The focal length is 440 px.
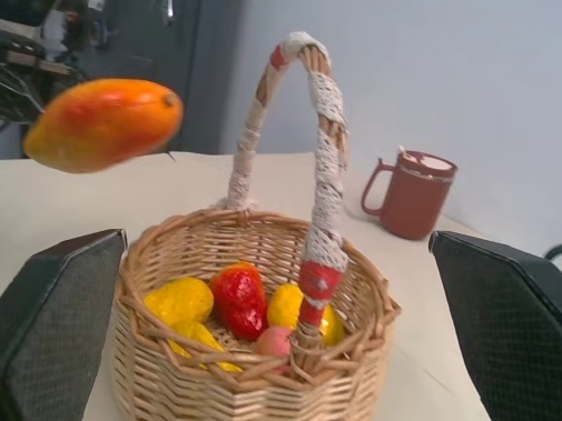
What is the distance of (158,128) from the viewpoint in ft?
0.780

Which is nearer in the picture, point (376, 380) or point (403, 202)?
point (376, 380)

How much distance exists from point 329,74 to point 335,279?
10.2 cm

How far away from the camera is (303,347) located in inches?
8.55

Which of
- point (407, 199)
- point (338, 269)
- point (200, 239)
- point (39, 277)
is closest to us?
point (39, 277)

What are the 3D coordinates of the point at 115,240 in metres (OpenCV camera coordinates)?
(-0.035, 0.006, 0.091)

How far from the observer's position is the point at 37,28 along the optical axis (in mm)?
314

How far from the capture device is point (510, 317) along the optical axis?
7.3 cm

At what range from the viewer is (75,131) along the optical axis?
0.231 metres

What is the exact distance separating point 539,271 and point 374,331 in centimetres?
20.7

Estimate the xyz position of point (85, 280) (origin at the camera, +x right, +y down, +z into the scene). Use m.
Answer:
(-0.034, 0.012, 0.075)

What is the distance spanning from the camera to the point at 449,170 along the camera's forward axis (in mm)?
663

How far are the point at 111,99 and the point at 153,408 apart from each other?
0.173 metres

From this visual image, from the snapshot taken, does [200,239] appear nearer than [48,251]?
No

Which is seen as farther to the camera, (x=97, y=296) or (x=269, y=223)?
(x=269, y=223)

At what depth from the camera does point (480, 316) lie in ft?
0.269

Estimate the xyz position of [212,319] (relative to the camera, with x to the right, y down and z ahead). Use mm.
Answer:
(-60, 95, 377)

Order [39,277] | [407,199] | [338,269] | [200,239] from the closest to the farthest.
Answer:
[39,277] < [338,269] < [200,239] < [407,199]

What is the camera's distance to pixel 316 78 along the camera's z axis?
0.733 feet

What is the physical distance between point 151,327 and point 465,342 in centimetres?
18.2

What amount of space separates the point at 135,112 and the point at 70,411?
0.187 metres

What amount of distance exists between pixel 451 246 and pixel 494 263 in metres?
0.017

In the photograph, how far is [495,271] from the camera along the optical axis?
0.078 m
